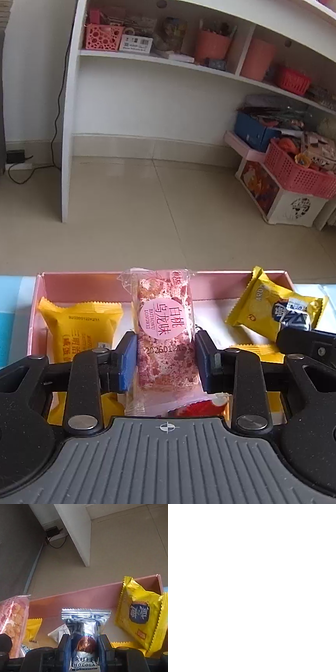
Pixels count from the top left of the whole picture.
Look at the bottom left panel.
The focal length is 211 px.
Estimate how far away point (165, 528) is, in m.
0.88
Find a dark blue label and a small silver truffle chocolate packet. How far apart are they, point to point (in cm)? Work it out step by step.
Dark blue label: at (141, 616), depth ≈ 20.6 cm
Small silver truffle chocolate packet: at (84, 642), depth ≈ 13.5 cm
Difference across the image ≈ 5.8 cm
Depth difference = 20.6 − 13.5 = 7.1 cm
Total distance = √(difference across the image² + depth difference²) = √(5.8² + 7.1²) = 9.2 cm
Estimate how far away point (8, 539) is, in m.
0.80
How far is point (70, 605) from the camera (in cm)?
30.1
